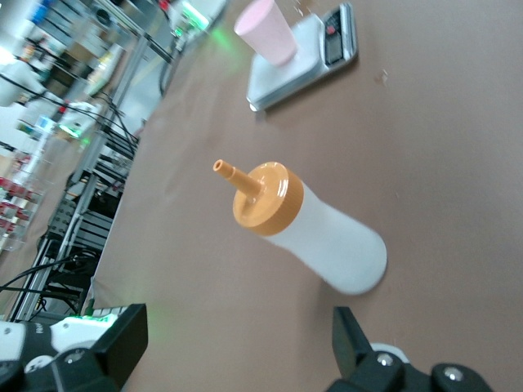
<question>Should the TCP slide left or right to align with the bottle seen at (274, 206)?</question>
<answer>right</answer>
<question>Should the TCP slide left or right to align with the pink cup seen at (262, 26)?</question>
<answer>right</answer>
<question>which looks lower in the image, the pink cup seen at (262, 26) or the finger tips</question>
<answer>the finger tips</answer>
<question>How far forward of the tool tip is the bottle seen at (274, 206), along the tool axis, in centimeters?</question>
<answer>5.1 centimeters</answer>
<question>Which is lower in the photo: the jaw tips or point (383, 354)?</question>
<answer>point (383, 354)</answer>
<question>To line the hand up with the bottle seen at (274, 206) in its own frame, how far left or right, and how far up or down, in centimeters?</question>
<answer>right: 1.9 centimeters, up: 4.8 centimeters</answer>
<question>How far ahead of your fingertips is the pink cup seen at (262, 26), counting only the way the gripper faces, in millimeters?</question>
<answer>339 millimeters</answer>
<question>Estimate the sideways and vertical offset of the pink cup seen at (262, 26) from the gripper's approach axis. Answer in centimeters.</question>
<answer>right: 1.3 centimeters, up: 27.7 centimeters</answer>
